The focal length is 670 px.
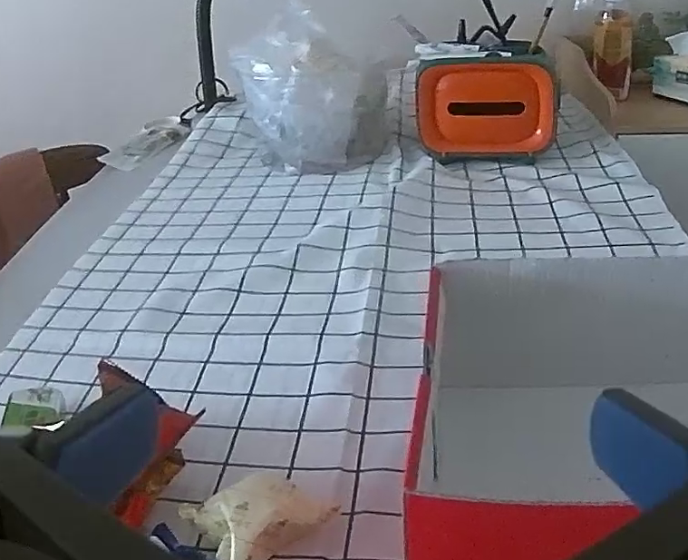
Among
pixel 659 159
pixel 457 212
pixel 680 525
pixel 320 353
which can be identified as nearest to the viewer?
pixel 680 525

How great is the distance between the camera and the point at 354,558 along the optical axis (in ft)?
1.254

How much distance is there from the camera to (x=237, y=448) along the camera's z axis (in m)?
0.474

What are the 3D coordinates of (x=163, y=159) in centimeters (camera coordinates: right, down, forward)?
(-28.7, -18.8, 103.4)

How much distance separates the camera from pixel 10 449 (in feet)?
0.265

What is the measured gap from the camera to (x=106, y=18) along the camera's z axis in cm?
121.7

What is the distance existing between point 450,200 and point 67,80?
90.9cm

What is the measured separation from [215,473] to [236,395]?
3.36 inches

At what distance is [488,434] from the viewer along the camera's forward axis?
46.3 cm

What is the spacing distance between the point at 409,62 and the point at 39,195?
2.053 ft

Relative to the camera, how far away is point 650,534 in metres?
0.063

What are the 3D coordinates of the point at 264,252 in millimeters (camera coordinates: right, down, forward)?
(-85, -29, 717)

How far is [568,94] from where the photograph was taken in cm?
110.6

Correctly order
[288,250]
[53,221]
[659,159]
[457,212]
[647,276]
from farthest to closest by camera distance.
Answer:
1. [659,159]
2. [53,221]
3. [457,212]
4. [288,250]
5. [647,276]

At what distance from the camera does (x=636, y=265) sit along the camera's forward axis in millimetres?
437

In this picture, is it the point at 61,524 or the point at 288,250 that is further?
the point at 288,250

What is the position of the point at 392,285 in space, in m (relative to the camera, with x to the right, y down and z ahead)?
(0.046, 0.005, 0.650)

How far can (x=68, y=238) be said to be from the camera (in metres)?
0.808

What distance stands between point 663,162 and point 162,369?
2.597 ft

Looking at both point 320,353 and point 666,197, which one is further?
point 666,197

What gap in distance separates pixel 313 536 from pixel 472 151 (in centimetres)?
61.5

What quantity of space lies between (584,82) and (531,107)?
10.39 inches

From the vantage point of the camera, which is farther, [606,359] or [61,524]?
[606,359]
